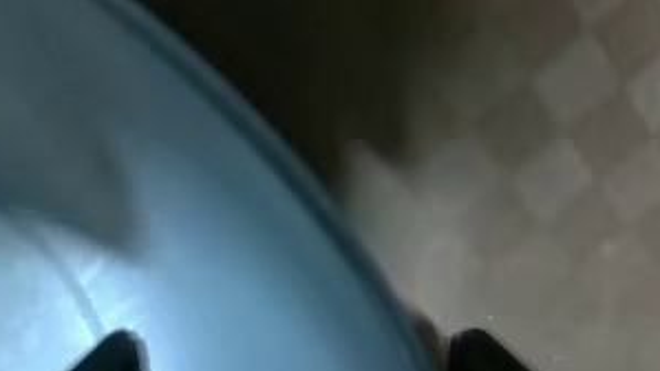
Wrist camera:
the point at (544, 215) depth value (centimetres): 12.9
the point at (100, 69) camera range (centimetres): 9.4
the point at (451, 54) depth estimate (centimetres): 11.2
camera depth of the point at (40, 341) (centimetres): 10.9
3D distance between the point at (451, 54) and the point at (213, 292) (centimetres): 5.2
